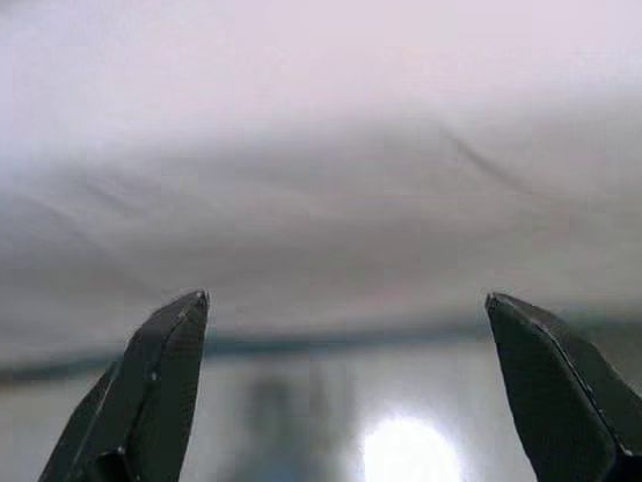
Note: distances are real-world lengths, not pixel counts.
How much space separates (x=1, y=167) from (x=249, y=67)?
4.11 inches

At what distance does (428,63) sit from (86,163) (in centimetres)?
13.9

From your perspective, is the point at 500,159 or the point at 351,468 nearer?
the point at 500,159

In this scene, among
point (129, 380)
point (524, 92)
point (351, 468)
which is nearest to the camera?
point (129, 380)

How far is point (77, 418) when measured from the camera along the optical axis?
7.3 centimetres

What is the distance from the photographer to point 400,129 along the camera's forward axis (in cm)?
18.3

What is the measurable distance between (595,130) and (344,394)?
43.6cm

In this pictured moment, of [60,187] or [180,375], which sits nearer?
[180,375]

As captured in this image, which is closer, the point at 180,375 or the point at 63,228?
the point at 180,375

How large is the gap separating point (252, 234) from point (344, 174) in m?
0.051

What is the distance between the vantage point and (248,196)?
0.644ft

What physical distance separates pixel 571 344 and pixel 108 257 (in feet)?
0.630

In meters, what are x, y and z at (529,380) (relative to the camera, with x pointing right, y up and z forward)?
(0.040, -0.027, 0.091)

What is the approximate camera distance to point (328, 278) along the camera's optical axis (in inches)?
9.45

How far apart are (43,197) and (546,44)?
0.208 meters

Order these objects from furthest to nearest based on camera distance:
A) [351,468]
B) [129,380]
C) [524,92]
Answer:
[351,468] → [524,92] → [129,380]

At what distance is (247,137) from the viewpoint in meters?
0.182

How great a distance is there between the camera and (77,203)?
19.1 cm

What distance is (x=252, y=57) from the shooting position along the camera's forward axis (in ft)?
0.607

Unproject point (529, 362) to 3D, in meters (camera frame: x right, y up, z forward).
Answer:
(0.040, -0.024, 0.092)

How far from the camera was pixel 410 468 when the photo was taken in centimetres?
51.6

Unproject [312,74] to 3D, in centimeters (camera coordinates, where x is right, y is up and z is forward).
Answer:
(-0.3, 6.4, 18.2)

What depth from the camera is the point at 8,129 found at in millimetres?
177
